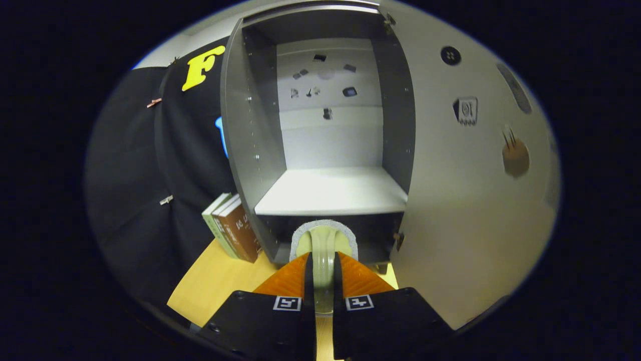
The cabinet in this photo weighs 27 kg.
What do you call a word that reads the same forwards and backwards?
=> A palindrome
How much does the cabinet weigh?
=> 27 kg
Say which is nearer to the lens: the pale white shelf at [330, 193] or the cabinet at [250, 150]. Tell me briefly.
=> The cabinet is closer to the camera.
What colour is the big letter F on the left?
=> The letter F is yellow.
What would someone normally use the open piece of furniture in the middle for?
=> It is normally used for storing things.
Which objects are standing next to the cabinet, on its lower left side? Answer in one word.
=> Books
